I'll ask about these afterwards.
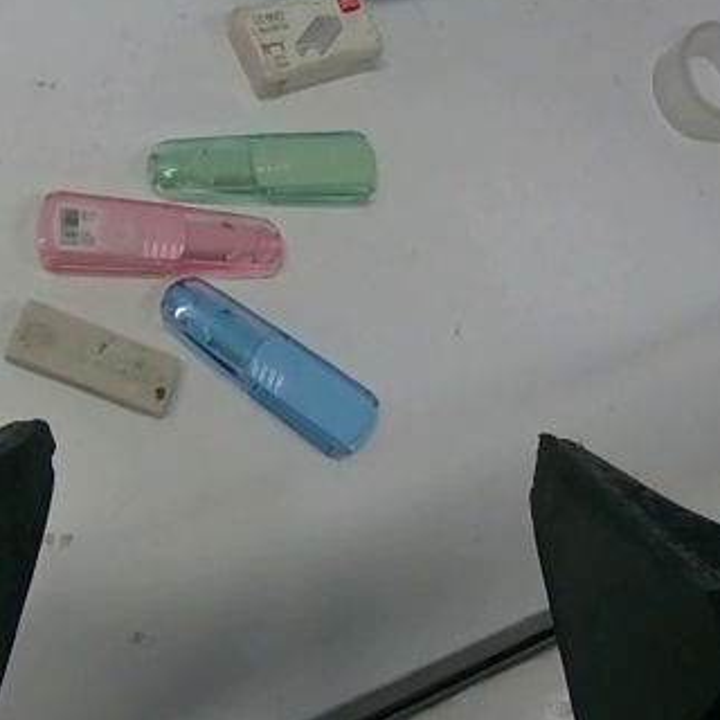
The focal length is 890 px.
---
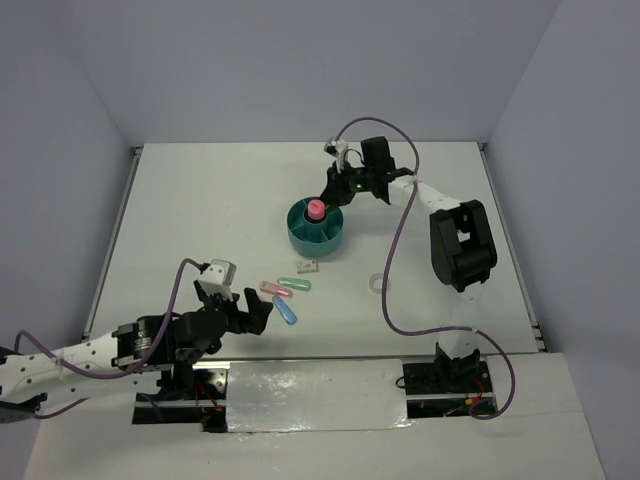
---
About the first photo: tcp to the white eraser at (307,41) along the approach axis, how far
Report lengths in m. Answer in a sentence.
Ignoring sideways offset, the white eraser at (307,41) is ahead of the fingertips along the gripper's axis by 0.22 meters.

